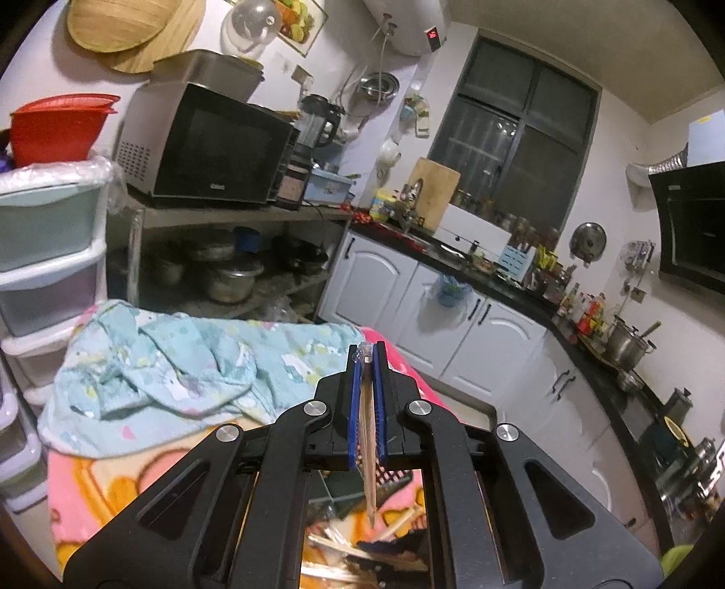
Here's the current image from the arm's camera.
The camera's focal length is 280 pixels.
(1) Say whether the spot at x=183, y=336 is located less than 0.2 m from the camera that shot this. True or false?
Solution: false
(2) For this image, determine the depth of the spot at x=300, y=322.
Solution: 1.379 m
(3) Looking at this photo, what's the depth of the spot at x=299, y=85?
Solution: 1.059 m
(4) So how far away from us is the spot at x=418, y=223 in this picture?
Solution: 1.862 m
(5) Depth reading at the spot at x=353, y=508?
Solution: 0.281 m
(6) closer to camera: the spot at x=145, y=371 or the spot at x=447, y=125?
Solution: the spot at x=145, y=371
